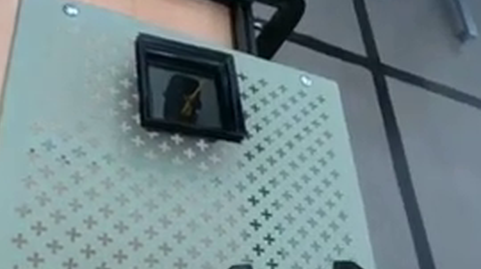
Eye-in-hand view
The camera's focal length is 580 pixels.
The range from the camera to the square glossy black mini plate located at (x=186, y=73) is thirty-five centimetres.
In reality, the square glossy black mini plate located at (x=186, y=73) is six centimetres wide.
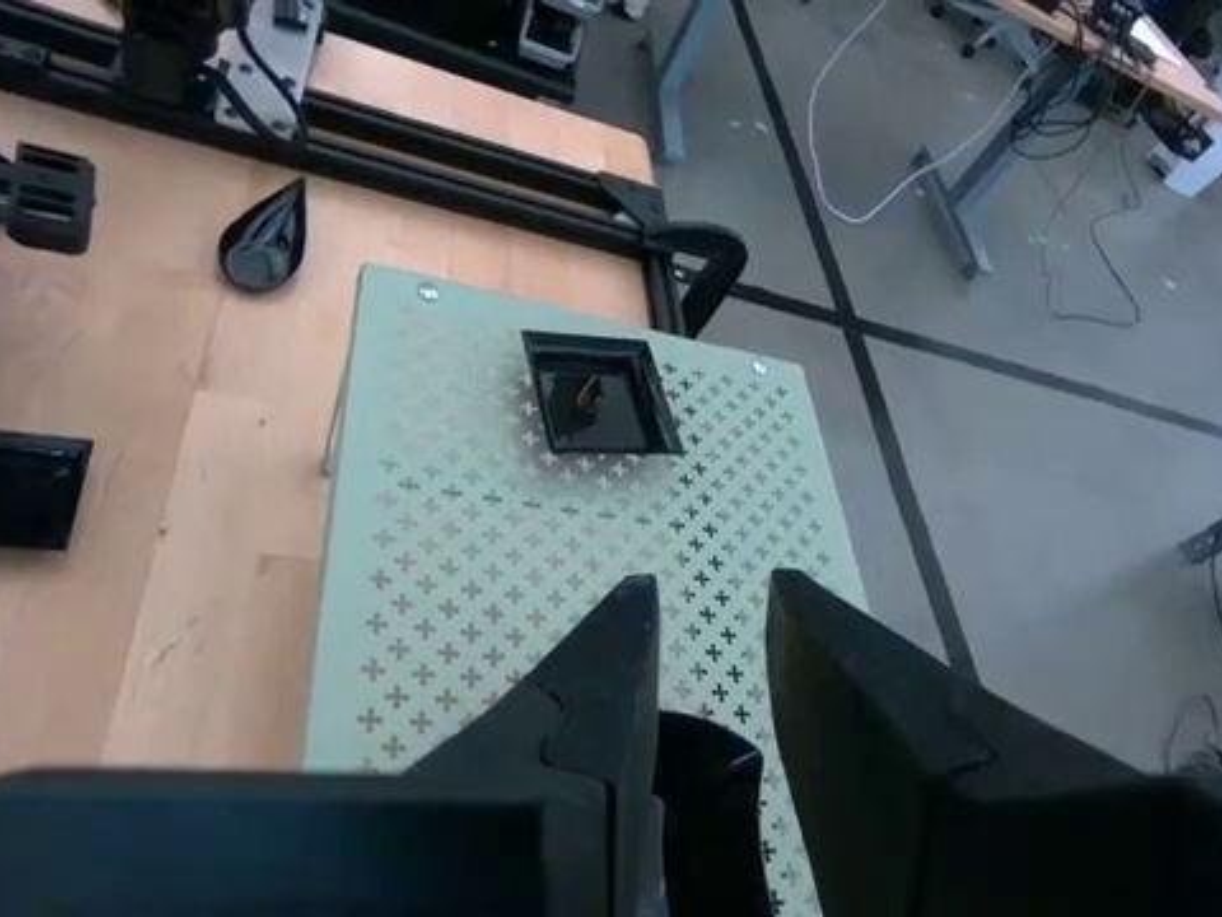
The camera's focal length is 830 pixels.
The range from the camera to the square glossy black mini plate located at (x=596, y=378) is thirty-six centimetres.
